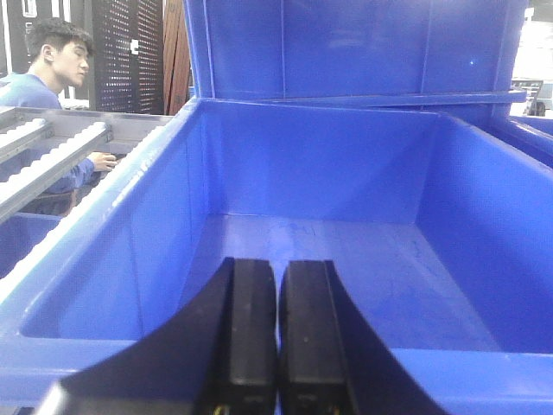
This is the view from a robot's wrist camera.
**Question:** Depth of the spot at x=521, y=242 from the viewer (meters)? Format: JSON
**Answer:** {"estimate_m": 0.39}

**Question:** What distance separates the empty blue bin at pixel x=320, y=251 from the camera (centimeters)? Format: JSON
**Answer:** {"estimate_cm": 56}

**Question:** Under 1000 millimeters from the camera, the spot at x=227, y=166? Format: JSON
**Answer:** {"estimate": true}

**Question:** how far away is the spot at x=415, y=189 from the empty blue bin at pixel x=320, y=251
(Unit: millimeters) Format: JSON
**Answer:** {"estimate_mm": 175}

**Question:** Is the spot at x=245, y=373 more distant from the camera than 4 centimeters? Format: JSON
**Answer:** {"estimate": true}

